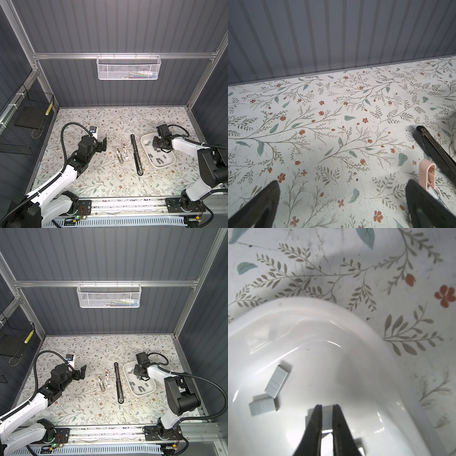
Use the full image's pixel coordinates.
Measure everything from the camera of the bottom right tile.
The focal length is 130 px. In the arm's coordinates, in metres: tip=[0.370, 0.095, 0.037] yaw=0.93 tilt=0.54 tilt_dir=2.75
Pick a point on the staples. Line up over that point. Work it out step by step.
Staples: at (276, 382)
Where the gripper would land: (330, 399)
Error right in the picture ≈ -0.051 m
Error up in the picture ≈ 0.013 m
Picture right, in the arm's axes = (cos(yaw), sin(yaw)) = (cos(0.93), sin(0.93)) = (0.598, 0.802)
Picture up, in the arm's axes = (-sin(yaw), cos(yaw)) = (-0.802, 0.598)
Move = error right × picture right + error up × picture up = -0.051 × (0.598, 0.802) + 0.013 × (-0.802, 0.598) = (-0.041, -0.033) m
Goal = tip + move = (0.370, 0.095) + (-0.041, -0.033) = (0.329, 0.062) m
Distance to move = √((-0.041)² + (-0.033)²) = 0.053 m
Lined up before moving (within 0.02 m)? 0.053 ≥ 0.02, so no
